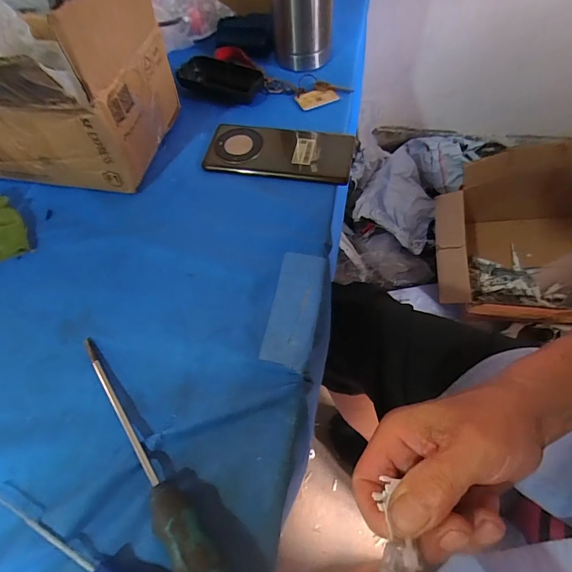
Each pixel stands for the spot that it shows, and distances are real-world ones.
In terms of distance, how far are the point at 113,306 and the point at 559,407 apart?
357 mm

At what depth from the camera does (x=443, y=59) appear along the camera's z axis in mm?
802

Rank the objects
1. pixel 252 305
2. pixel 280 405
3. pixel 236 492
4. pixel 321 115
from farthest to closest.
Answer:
pixel 321 115
pixel 252 305
pixel 280 405
pixel 236 492

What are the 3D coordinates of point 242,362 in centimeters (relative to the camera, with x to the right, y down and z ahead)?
(-3.6, 6.3, 31.4)

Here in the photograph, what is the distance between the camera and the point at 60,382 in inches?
12.59

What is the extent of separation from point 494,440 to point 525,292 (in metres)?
0.864

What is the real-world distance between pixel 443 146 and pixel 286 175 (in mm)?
646

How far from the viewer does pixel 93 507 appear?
0.272m

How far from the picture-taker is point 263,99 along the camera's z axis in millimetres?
480

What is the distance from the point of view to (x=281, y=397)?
0.982ft

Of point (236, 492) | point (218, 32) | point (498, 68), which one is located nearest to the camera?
point (236, 492)

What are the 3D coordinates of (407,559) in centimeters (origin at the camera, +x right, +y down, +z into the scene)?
(6.3, 14.2, 19.8)

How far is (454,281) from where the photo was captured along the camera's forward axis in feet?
2.723

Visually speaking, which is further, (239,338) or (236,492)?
(239,338)

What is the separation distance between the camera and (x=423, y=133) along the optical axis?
911 mm

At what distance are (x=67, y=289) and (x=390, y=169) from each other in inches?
30.03

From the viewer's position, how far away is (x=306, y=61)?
498mm

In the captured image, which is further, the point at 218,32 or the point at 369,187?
the point at 369,187

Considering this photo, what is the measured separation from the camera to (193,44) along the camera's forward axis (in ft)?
1.654

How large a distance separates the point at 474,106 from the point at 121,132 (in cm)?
82.9

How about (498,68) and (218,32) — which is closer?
(218,32)

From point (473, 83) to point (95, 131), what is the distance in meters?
0.834

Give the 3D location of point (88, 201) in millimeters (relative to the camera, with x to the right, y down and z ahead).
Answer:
(-217, -92, 418)
